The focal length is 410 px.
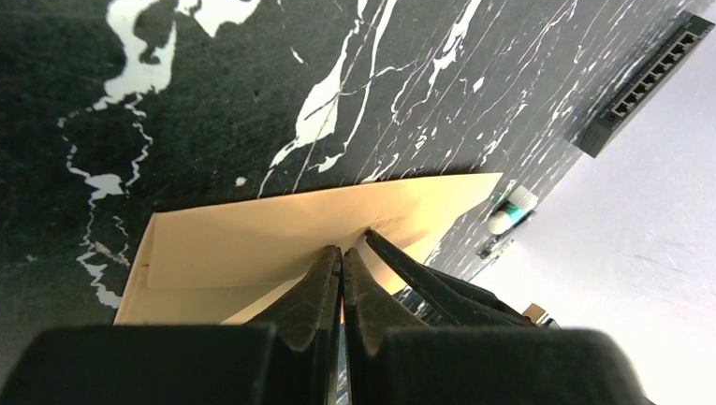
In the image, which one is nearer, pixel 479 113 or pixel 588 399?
pixel 588 399

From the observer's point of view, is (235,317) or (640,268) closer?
(235,317)

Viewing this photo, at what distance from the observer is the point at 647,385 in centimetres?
78.3

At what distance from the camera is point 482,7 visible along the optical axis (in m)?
0.111

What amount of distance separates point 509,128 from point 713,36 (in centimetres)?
56.3

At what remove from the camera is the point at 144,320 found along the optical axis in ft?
0.309

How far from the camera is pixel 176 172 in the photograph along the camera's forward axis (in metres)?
0.072

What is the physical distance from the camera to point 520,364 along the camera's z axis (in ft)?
0.105

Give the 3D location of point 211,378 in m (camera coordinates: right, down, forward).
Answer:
(-0.011, 0.013, 0.030)

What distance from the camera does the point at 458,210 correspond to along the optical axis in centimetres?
25.5

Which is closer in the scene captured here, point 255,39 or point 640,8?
point 255,39

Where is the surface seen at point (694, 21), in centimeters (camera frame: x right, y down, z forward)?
(37.7, -20.2, 45.9)

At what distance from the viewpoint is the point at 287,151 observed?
0.302ft

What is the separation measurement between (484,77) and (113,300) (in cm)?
13.3

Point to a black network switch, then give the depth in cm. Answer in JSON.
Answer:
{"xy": [648, 83], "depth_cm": 46.4}

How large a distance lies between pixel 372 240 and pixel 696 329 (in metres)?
0.807

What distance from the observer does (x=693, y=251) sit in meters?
0.660

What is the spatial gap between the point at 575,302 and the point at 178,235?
35.42 inches
